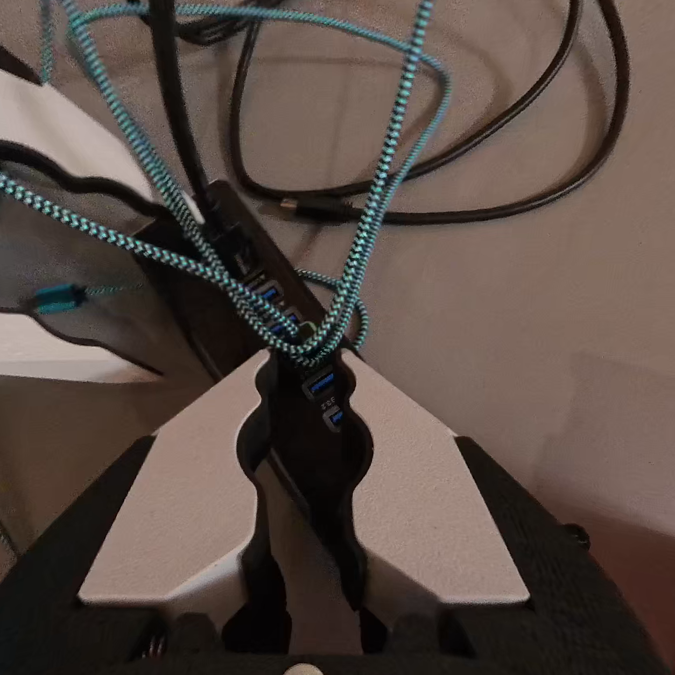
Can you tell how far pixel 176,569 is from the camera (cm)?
6.2cm
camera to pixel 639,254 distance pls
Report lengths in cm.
19.7cm
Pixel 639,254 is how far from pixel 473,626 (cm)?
19.0cm
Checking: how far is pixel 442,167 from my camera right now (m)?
0.214m
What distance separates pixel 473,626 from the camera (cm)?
5.7cm
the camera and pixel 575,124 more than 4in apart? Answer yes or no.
yes
